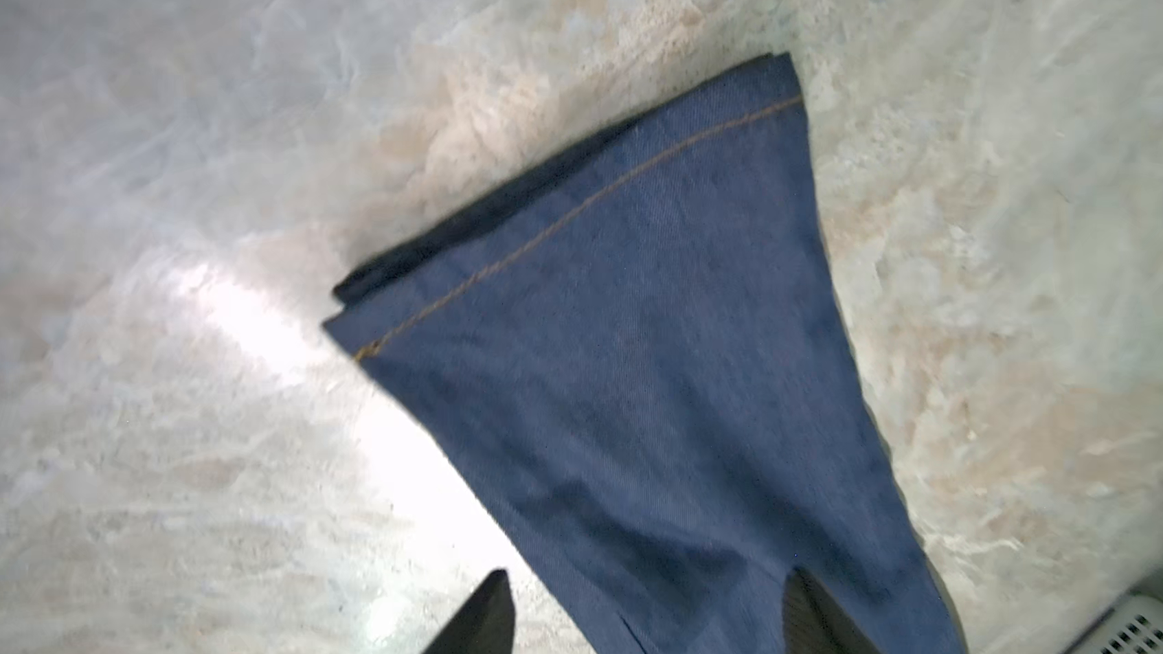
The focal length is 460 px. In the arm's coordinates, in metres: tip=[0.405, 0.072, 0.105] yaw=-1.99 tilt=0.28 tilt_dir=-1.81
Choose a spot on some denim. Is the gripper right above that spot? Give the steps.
Denim: at (604, 332)
Where the gripper would land: (584, 360)
Gap right in the image ~ 0.009 m
Gap up in the image ~ 0.010 m
Image right, in the arm's axes = (cos(yaw), sin(yaw)) = (cos(-1.99), sin(-1.99)) = (-0.407, -0.913)
Image up, in the arm's axes = (-sin(yaw), cos(yaw)) = (0.913, -0.407)
Move = gap right * image right + gap up * image up = 0.009 * (-0.407, -0.913) + 0.010 * (0.913, -0.407) = (0.005, -0.012) m
New position = tip + move = (0.405, 0.072) + (0.005, -0.012) = (0.410, 0.060) m
Length of the move = sqrt(0.005**2 + (-0.012)**2) = 0.013 m
Lined up (within 0.02 m)? 0.013 < 0.02, so yes
